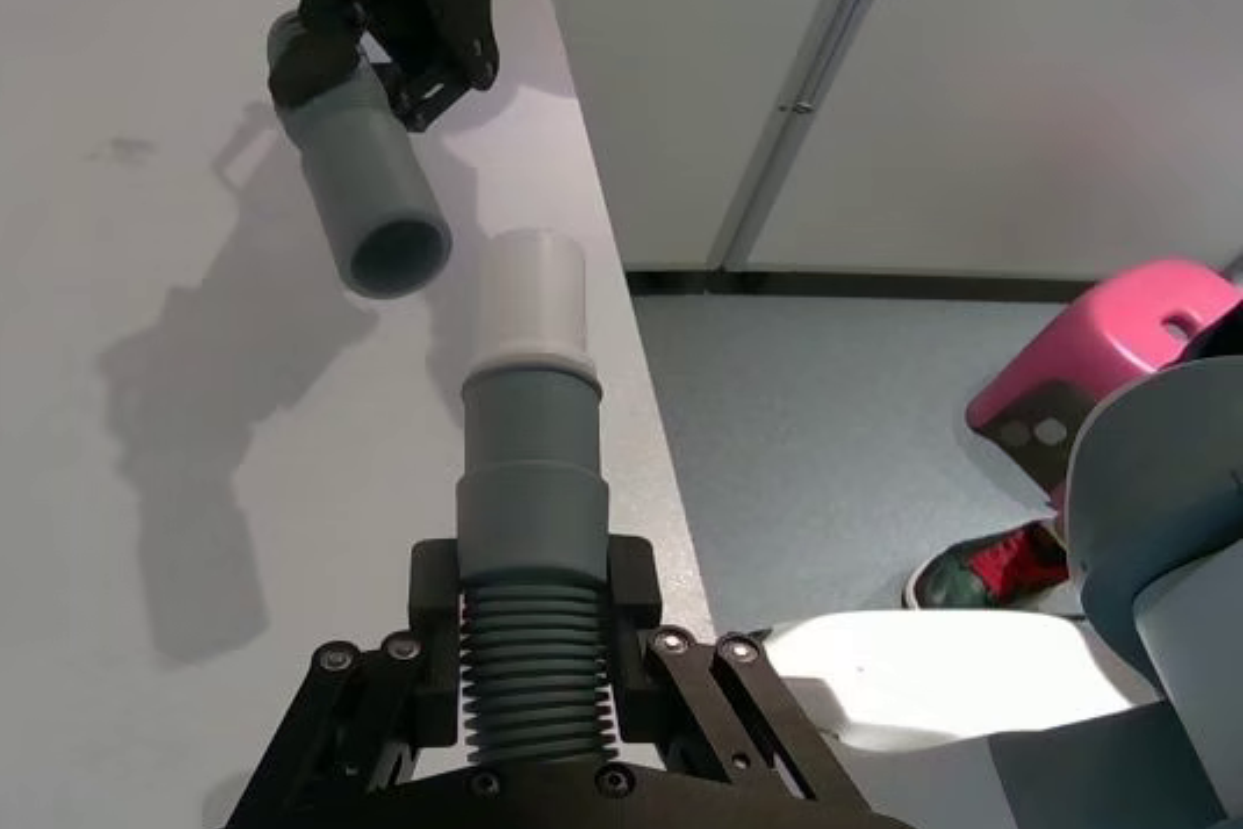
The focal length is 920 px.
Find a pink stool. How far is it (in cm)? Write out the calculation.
Position in the image: (1127, 351)
Edges: (1011, 456), (1185, 260)
Apparent size = sqrt((1185 - 1011)^2 + (456 - 260)^2) = 262 px
True size: about 40.1 cm
Depth = focal length * true size / apparent size = 920 * 40.1 / 262 = 140.8 cm
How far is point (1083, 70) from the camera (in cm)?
128.1
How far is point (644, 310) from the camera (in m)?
1.55
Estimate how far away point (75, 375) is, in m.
0.30
